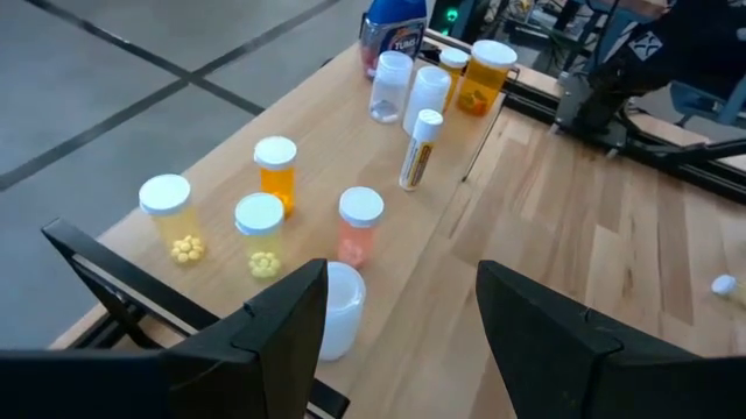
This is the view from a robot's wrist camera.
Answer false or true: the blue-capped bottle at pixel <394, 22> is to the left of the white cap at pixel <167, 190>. false
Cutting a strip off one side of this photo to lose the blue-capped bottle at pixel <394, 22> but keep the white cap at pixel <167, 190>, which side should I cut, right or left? right
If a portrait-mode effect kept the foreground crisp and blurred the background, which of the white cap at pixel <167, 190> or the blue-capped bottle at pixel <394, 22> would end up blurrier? the blue-capped bottle
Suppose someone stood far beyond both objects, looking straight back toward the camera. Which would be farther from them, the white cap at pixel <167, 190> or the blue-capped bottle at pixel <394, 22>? the white cap
